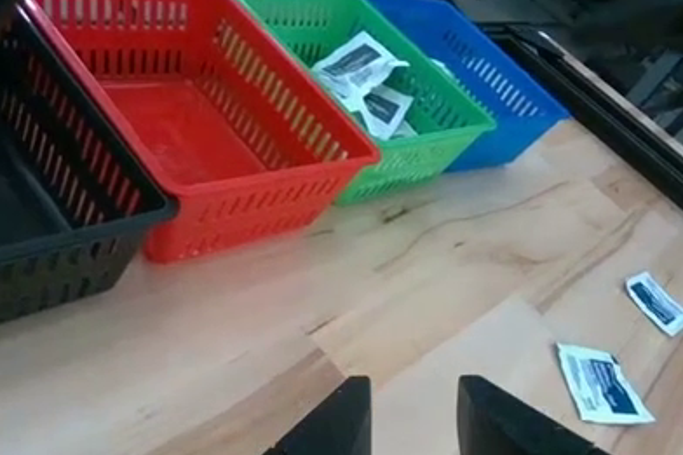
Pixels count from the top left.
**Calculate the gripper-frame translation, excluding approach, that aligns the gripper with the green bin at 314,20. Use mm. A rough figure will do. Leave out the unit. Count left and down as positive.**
46, -108

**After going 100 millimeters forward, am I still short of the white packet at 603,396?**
yes

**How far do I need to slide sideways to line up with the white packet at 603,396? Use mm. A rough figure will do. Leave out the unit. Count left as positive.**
-122

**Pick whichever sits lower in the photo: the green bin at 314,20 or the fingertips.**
the fingertips

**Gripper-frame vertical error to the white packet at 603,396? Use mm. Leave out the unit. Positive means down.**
99

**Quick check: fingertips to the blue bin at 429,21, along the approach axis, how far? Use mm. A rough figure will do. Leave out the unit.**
417

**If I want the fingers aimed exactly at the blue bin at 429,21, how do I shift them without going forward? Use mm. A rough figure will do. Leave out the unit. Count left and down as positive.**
-40, -118

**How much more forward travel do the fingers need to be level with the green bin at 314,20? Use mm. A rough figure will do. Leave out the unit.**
325

